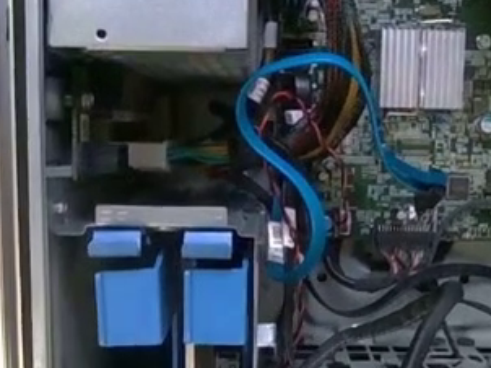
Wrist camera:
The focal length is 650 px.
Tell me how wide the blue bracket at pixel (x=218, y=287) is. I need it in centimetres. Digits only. 2.2
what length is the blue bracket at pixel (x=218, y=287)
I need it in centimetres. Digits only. 3.8
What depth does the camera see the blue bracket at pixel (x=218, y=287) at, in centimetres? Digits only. 21.5
